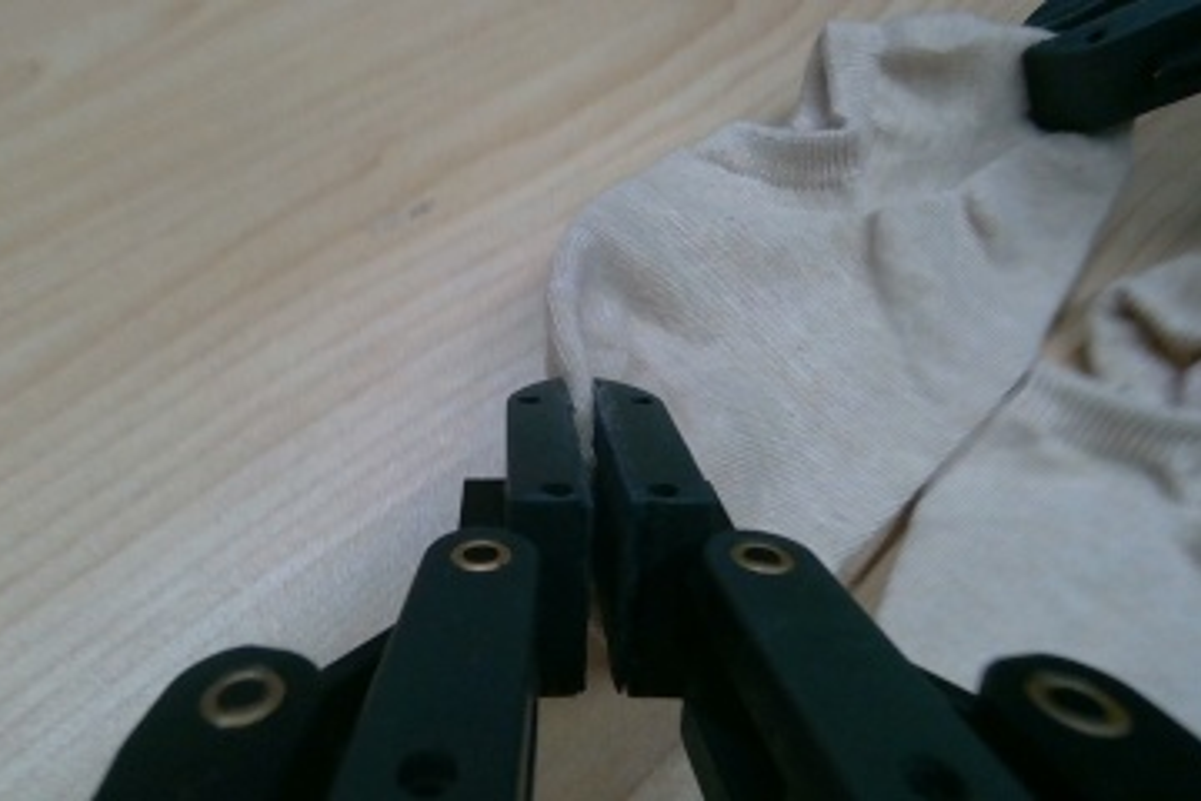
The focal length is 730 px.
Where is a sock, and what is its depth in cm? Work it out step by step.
Location: (815, 278)
Edges: (710, 136), (1003, 390)
Size in the image = √((1003 - 710)² + (390 - 136)²) = 388 px
Real size ≈ 8.2 cm
Depth = focal length × real size / size in the image = 730 × 8.2 / 388 = 15.4 cm
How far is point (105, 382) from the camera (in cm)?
14.4
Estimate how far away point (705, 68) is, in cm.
20.3
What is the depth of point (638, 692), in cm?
8.0
